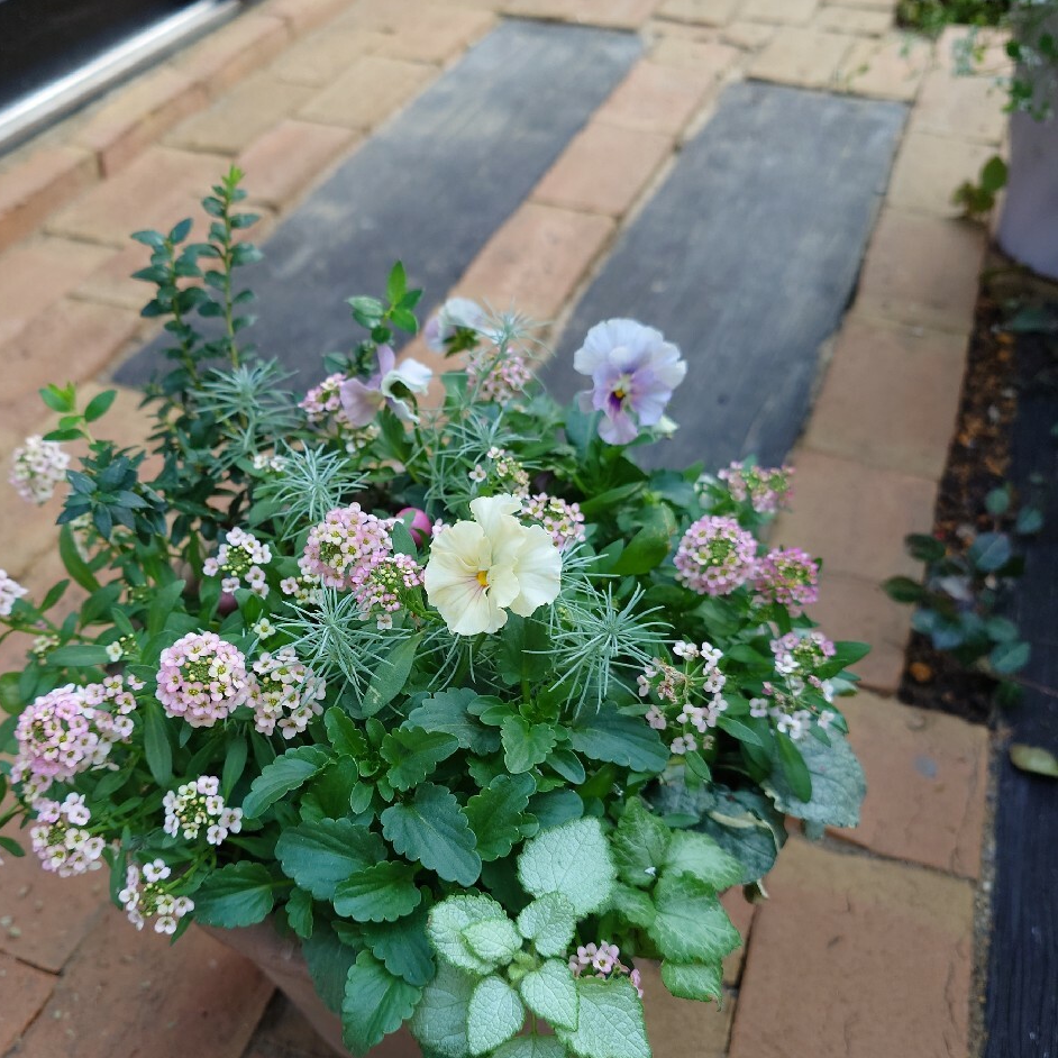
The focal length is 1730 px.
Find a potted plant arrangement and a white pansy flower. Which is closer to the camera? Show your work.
Potted plant arrangement: pixel (410, 681), depth ≈ 72.4 cm
White pansy flower: pixel (491, 568), depth ≈ 65.7 cm
Compare the depths: 65.7 < 72.4
Closer: white pansy flower
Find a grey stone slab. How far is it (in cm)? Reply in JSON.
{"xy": [425, 188], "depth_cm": 147.6}
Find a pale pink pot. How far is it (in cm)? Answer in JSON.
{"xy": [312, 1009], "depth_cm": 79.9}
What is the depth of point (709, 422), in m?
1.21
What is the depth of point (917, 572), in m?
1.09
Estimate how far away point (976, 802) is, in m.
0.97
